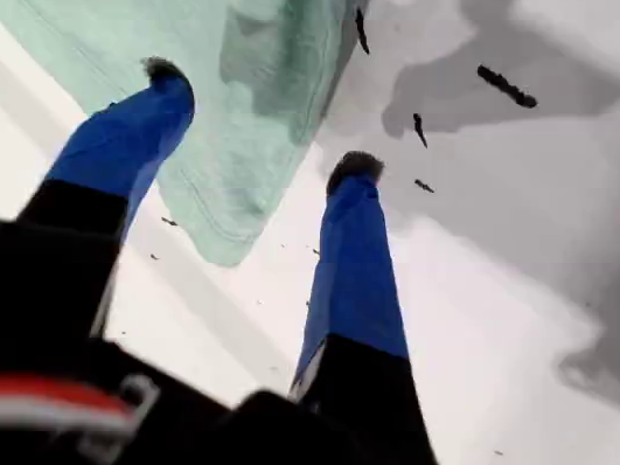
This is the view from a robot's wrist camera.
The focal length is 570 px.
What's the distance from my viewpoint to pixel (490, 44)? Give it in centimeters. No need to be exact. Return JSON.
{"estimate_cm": 13}

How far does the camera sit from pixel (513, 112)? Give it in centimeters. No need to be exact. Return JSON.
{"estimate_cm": 13}

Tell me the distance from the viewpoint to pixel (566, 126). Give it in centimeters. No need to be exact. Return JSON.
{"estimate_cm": 13}

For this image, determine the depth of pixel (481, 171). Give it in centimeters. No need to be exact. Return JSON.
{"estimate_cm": 14}

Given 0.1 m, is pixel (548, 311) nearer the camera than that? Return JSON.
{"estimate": false}

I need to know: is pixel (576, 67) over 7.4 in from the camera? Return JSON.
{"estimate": false}

